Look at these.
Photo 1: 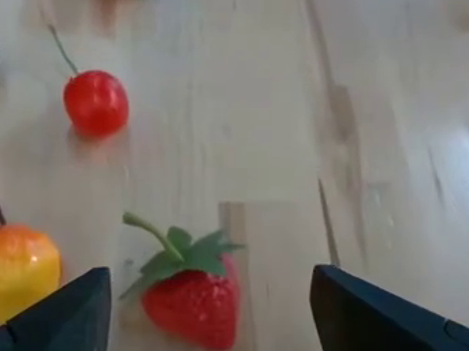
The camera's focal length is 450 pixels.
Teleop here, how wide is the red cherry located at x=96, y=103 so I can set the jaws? The physical width of the red cherry located at x=96, y=103 comes out to 2.3 cm.
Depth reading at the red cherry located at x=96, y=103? Measured from the camera, the red cherry located at x=96, y=103 is 16.4 cm away.
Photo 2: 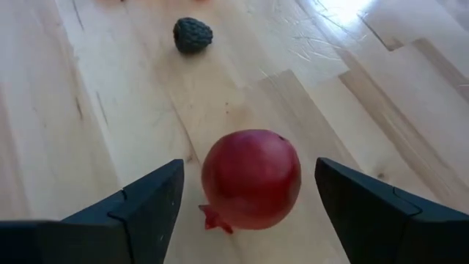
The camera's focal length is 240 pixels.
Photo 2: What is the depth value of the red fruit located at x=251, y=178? Along the camera's viewing axis, the red fruit located at x=251, y=178 is 9.8 cm out.
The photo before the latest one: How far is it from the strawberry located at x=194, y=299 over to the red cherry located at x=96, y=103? Measured point to point, the strawberry located at x=194, y=299 and the red cherry located at x=96, y=103 are 8.1 cm apart.
